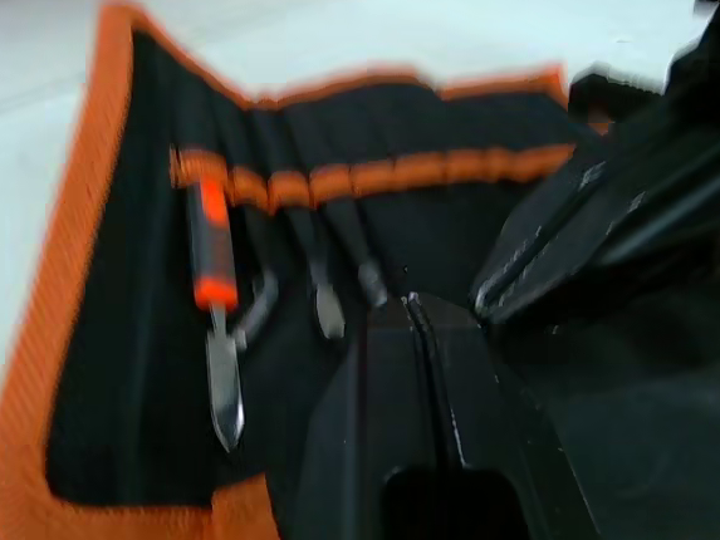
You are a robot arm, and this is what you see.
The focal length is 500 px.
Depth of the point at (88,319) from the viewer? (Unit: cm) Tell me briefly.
Maybe 10.8 cm.
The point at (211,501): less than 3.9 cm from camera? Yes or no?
No
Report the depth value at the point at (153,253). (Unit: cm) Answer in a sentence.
It's roughly 12.7 cm from the lens.
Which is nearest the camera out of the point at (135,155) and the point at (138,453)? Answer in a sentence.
Pretty sure it's the point at (138,453).
